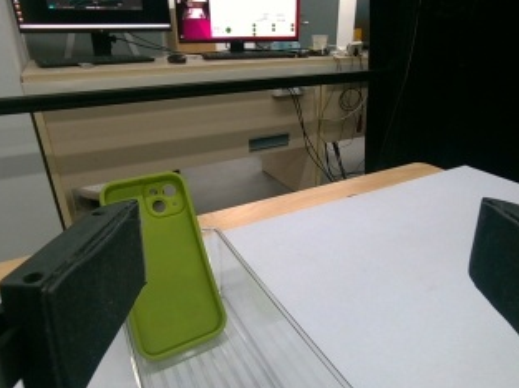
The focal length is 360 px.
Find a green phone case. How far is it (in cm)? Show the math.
Location: (168, 262)
Edge pixels: (135, 178), (187, 350)
Size in the image = sqrt((187 - 135)^2 + (350 - 178)^2) = 180 px
Real size ≈ 15.4 cm
Depth = focal length * real size / size in the image = 360 * 15.4 / 180 = 30.8 cm
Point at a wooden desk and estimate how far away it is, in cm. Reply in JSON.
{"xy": [189, 118], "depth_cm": 148.2}
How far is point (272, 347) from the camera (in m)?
0.27
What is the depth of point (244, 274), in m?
0.29
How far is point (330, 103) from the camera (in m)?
1.76
